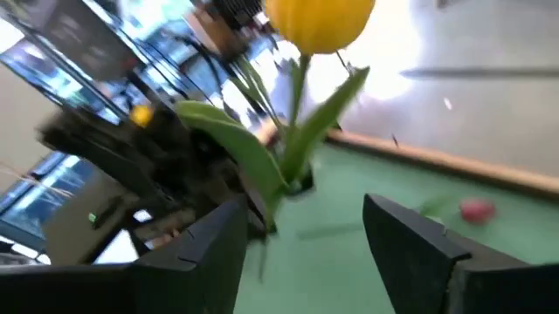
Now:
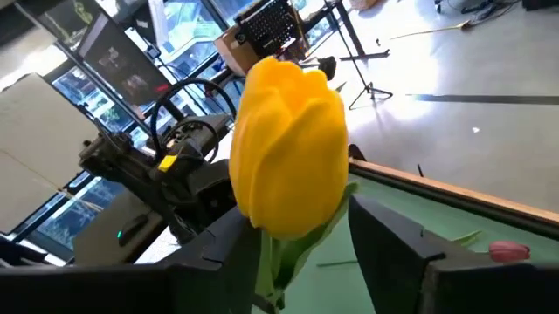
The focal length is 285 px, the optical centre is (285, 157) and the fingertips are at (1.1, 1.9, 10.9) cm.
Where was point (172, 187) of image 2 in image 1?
[147, 147]
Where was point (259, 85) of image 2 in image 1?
out of view
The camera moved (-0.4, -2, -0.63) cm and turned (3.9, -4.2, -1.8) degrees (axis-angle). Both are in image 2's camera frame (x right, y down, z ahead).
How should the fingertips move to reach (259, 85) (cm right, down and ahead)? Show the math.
Same point in image 1: out of view, so can't triangulate
Depth by eye ≈ 9.1 cm
Right of the camera = (x - centre x) × depth / focal length = (259 - 285) × 9.1 / 285 = -0.8 cm
Down from the camera = (y - centre y) × depth / focal length = (85 - 157) × 9.1 / 285 = -2.3 cm
Offset = (right, down, depth) - fingertips = (-0.8, -2.3, 9.1) - (1.1, 1.9, 10.9) = (-1.9, -4.2, -1.8) cm
Would the fingertips close on that exact spot? no
